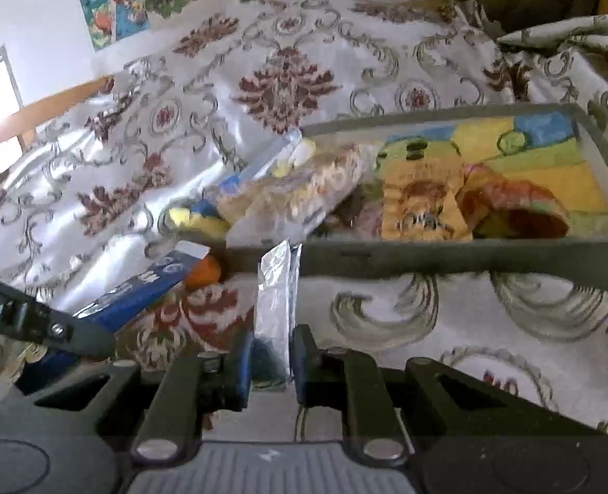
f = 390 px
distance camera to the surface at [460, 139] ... 38 cm
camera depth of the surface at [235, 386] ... 9 cm
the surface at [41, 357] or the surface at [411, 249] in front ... the surface at [41, 357]
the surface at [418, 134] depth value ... 42 cm
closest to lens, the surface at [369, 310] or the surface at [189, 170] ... the surface at [369, 310]
